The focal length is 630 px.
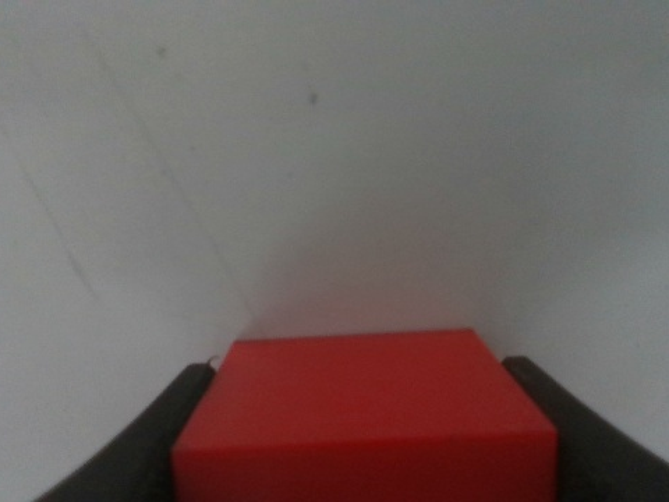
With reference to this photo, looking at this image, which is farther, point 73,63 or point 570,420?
point 73,63

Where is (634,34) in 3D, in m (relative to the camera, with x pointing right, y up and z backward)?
(0.059, 0.042, -0.123)

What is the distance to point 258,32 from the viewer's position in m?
0.122

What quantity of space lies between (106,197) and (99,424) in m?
0.048

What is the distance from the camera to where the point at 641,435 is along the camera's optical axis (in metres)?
0.135

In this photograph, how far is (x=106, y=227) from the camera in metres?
0.128

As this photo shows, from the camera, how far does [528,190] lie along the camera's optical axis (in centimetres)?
12.7

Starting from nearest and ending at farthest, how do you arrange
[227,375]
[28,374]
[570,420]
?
[570,420] < [227,375] < [28,374]

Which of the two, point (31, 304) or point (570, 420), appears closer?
point (570, 420)

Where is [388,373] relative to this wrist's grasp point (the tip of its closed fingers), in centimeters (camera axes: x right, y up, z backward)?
(0.3, 0.8, 1.0)

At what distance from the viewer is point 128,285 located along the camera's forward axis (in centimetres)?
12.9

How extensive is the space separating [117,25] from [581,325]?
0.110 metres

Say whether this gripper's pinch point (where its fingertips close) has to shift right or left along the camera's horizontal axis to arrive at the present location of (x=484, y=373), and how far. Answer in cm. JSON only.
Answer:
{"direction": "right", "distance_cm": 2.0}

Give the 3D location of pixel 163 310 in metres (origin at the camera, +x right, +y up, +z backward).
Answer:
(-0.035, -0.012, -0.130)

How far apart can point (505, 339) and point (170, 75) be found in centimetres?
8.6

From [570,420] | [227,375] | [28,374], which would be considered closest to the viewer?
[570,420]

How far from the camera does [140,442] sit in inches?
3.49

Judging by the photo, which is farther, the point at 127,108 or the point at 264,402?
the point at 127,108

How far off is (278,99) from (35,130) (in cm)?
4.8

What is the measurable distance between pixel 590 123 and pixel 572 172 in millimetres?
10

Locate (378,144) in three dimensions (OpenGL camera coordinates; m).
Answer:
(0.009, 0.021, -0.125)

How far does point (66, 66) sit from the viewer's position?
12.3 cm

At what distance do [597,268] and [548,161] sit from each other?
0.081 feet

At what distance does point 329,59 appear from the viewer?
4.84 inches

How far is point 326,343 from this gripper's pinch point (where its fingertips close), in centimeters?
1.5

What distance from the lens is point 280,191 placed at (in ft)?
0.415
